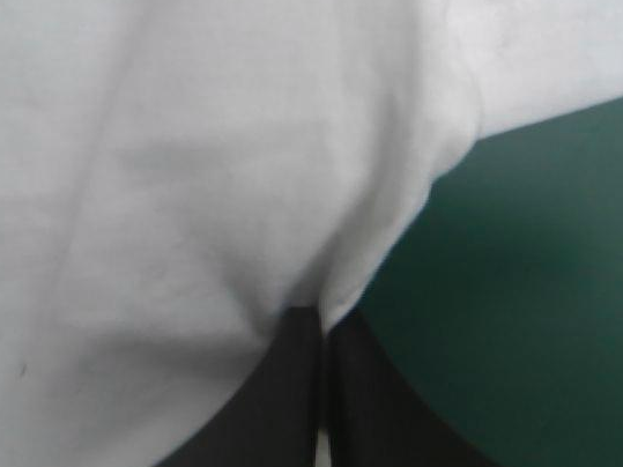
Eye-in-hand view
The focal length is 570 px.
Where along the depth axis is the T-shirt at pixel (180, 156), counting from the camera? approx. 4.4 inches
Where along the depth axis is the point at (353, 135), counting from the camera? approx. 4.4 inches
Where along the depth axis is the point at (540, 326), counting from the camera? approx. 4.8 inches
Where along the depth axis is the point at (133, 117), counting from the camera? approx. 4.4 inches
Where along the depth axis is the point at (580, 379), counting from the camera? approx. 4.9 inches
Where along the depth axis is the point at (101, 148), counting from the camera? approx. 4.5 inches
